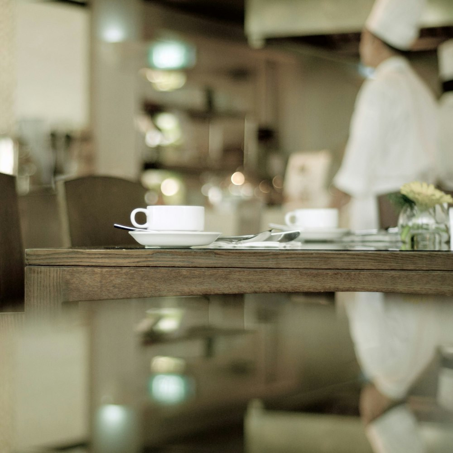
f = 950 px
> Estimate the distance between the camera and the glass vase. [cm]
Maybe 181 centimeters.
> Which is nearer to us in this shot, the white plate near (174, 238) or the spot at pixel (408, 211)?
Pretty sure it's the white plate near (174, 238).
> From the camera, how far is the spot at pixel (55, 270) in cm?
The spot at pixel (55, 270) sits about 150 centimeters away.
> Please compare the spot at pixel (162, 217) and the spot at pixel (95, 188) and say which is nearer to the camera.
Closer: the spot at pixel (162, 217)
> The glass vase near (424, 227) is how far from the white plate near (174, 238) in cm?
Looks like 52 centimeters.
